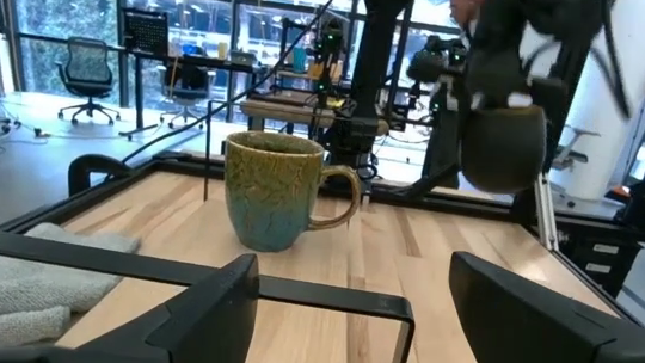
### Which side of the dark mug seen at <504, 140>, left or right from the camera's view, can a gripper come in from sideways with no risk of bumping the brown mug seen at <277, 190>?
right

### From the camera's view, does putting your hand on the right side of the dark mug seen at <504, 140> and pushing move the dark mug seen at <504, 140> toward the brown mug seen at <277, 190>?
yes

